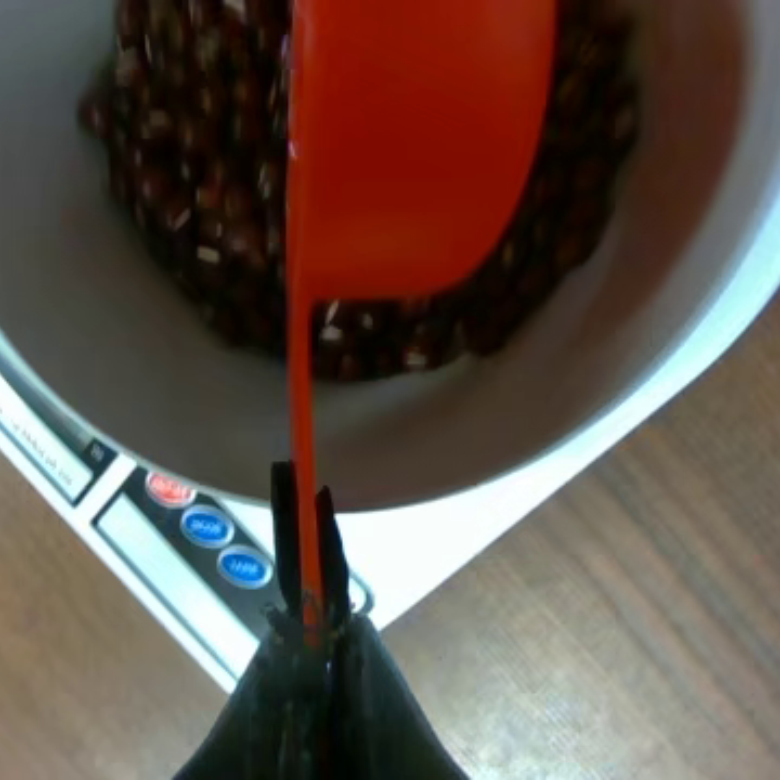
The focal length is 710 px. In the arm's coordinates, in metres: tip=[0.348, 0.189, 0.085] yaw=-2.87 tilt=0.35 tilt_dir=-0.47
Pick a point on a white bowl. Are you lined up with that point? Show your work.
White bowl: pixel (427, 453)
Spot straight below the gripper: (427, 455)
Gap right in the image ~ 0.009 m
Gap up in the image ~ 0.019 m
Image right, in the arm's axes = (cos(yaw), sin(yaw)) = (cos(-2.87), sin(-2.87)) = (-0.963, -0.268)
Image up, in the arm's axes = (-sin(yaw), cos(yaw)) = (0.268, -0.963)
Move = gap right * image right + gap up * image up = 0.009 * (-0.963, -0.268) + 0.019 * (0.268, -0.963) = (-0.004, -0.021) m
Target = tip + move = (0.348, 0.189) + (-0.004, -0.021) = (0.344, 0.168) m
Distance to move = sqrt((-0.004)**2 + (-0.021)**2) = 0.021 m
Lined up (within 0.02 m)? 0.021 >= 0.02, so no
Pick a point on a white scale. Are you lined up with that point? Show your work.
White scale: pixel (180, 540)
Spot straight below the gripper: (427, 455)
Gap right in the image ~ -0.064 m
Gap up in the image ~ -0.025 m
Image right, in the arm's axes = (cos(yaw), sin(yaw)) = (cos(-2.87), sin(-2.87)) = (-0.963, -0.268)
Image up, in the arm's axes = (-sin(yaw), cos(yaw)) = (0.268, -0.963)
Move = gap right * image right + gap up * image up = -0.064 * (-0.963, -0.268) + (-0.025) * (0.268, -0.963) = (0.055, 0.041) m
Target = tip + move = (0.348, 0.189) + (0.055, 0.041) = (0.403, 0.230) m
Distance to move = sqrt(0.055**2 + 0.041**2) = 0.069 m
Lined up (within 0.02 m)? 0.069 >= 0.02, so no
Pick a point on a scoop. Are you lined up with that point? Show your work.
Scoop: pixel (417, 72)
Spot straight below the gripper: (427, 455)
Gap right in the image ~ 0.006 m
Gap up in the image ~ 0.078 m
Image right, in the arm's axes = (cos(yaw), sin(yaw)) = (cos(-2.87), sin(-2.87)) = (-0.963, -0.268)
Image up, in the arm's axes = (-sin(yaw), cos(yaw)) = (0.268, -0.963)
Move = gap right * image right + gap up * image up = 0.006 * (-0.963, -0.268) + 0.078 * (0.268, -0.963) = (0.015, -0.077) m
Target = tip + move = (0.348, 0.189) + (0.015, -0.077) = (0.363, 0.112) m
Distance to move = sqrt(0.015**2 + (-0.077)**2) = 0.078 m
Lined up (within 0.02 m)? 0.078 >= 0.02, so no
